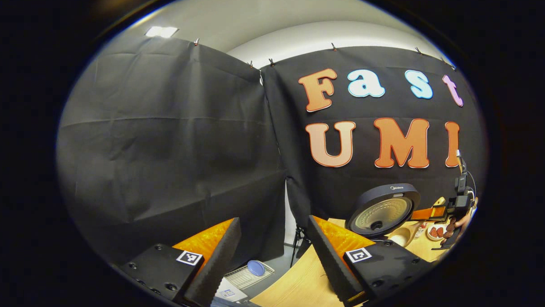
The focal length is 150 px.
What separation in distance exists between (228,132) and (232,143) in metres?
0.068

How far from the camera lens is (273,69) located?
1.100 metres

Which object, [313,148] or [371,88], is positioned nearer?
[371,88]

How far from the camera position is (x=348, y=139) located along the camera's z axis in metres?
0.797

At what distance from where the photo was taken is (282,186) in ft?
3.712

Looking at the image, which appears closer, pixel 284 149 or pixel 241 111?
pixel 241 111

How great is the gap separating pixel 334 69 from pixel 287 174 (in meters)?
0.972

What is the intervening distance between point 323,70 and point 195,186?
3.620 ft

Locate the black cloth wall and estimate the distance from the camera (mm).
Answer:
(169, 142), 427 mm

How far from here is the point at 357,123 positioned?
0.742 metres

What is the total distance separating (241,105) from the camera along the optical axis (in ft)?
2.801

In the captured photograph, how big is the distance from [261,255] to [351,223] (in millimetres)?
1067

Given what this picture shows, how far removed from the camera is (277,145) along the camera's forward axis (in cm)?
111.4

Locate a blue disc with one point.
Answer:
(255, 268)

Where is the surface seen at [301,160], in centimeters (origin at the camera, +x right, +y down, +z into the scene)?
(22.8, 5.7, 110.6)

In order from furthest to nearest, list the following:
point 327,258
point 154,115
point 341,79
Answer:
point 341,79
point 154,115
point 327,258

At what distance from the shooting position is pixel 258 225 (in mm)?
868

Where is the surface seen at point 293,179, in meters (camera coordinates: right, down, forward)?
(0.172, 0.238, 1.143)

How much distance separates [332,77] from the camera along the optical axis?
792 millimetres
